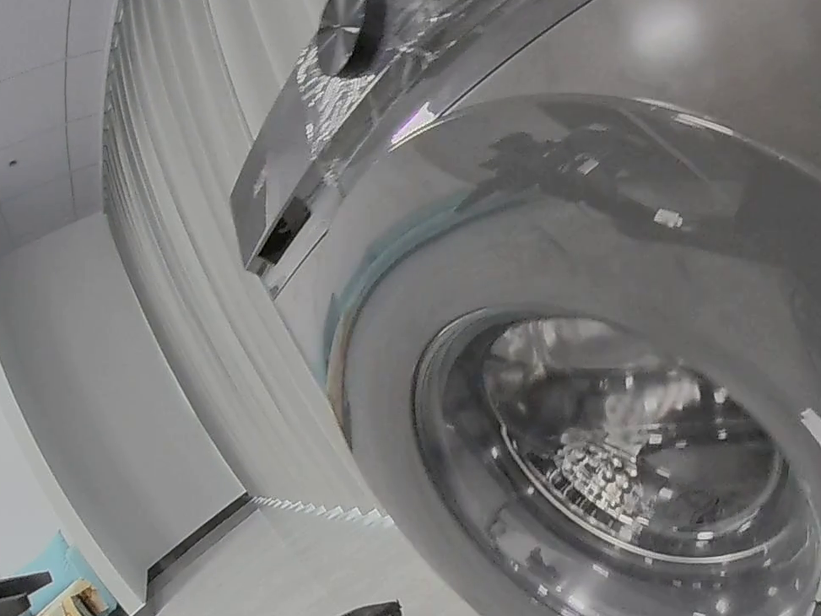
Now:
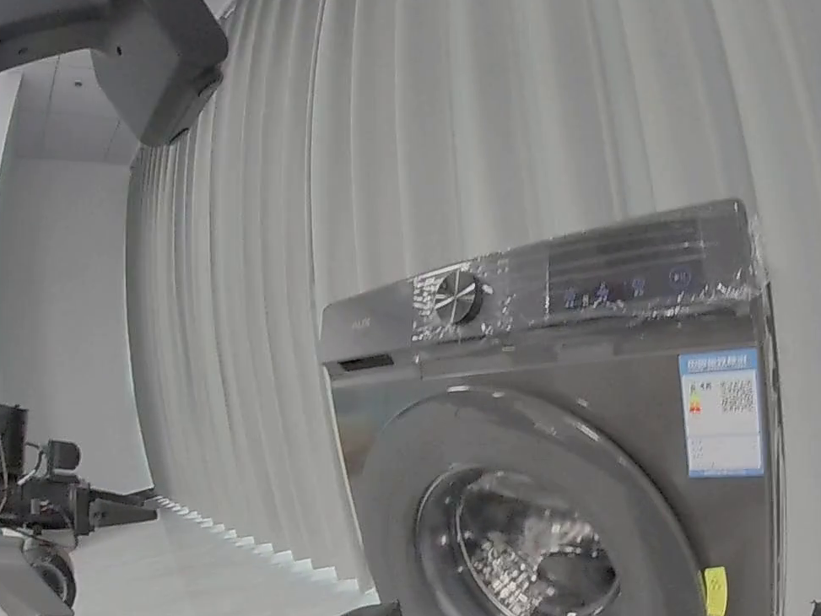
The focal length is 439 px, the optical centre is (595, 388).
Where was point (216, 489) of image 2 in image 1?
[292, 472]
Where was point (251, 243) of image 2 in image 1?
[220, 211]
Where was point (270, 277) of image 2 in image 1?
hidden
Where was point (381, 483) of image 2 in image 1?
[373, 404]
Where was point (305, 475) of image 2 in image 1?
hidden
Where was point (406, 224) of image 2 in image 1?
hidden
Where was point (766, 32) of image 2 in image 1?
out of view
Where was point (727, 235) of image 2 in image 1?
out of view
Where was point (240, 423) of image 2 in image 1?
[283, 399]
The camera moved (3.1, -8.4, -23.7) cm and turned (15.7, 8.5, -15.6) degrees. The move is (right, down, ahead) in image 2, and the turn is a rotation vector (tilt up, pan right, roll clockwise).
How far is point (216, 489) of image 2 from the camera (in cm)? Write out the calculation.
In image 1: (292, 472)
Lens distortion: too large to triangulate
Estimated depth ≈ 179.6 cm
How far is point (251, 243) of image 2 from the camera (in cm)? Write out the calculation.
In image 1: (220, 211)
Lens distortion: too large to triangulate
Estimated depth ≈ 136.7 cm
